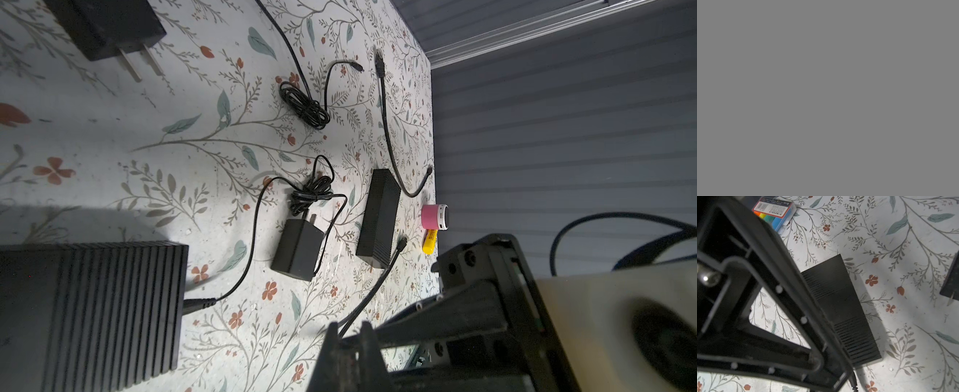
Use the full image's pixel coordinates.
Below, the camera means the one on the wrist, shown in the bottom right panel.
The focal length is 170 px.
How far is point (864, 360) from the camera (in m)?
0.18
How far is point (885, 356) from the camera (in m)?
0.20
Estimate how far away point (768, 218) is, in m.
0.34
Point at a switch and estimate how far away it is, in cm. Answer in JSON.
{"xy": [843, 308], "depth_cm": 21.0}
